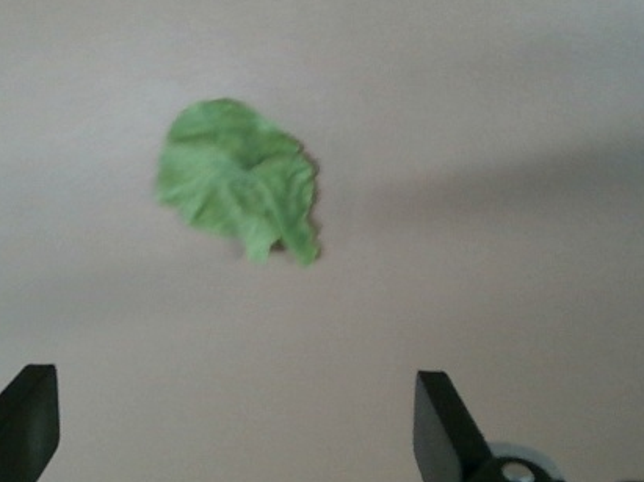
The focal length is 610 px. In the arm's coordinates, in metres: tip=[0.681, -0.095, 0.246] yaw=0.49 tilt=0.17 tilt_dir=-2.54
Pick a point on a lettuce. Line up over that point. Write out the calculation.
Lettuce: at (238, 180)
Going straight down, the gripper lands at: (324, 224)
Gap right in the picture ≈ -0.053 m
Gap up in the picture ≈ 0.032 m
Picture right, in the arm's axes = (cos(yaw), sin(yaw)) = (cos(0.49), sin(0.49)) = (0.882, 0.471)
Picture up, in the arm's axes = (-sin(yaw), cos(yaw)) = (-0.471, 0.882)
Move = gap right * picture right + gap up * picture up = -0.053 * (0.882, 0.471) + 0.032 * (-0.471, 0.882) = (-0.062, 0.003) m
Target = tip + move = (0.681, -0.095) + (-0.062, 0.003) = (0.619, -0.092) m
Distance to move = sqrt((-0.062)^2 + 0.003^2) = 0.062 m
Lined up to begin with (within 0.02 m)? 0.062 >= 0.02, so no
